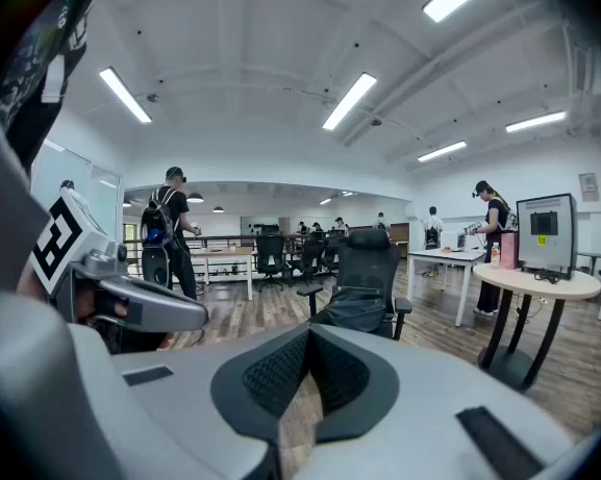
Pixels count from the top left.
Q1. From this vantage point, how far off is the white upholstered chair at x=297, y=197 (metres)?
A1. I can't answer that: there isn't a white upholstered chair in the photo.

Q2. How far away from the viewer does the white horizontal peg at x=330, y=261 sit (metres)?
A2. There isn't a white horizontal peg in this view.

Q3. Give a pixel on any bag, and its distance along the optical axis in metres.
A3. x=350, y=314, 0.80 meters

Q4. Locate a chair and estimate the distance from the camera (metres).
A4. x=370, y=255, 1.19 meters

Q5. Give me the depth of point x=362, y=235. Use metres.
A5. 1.25 meters

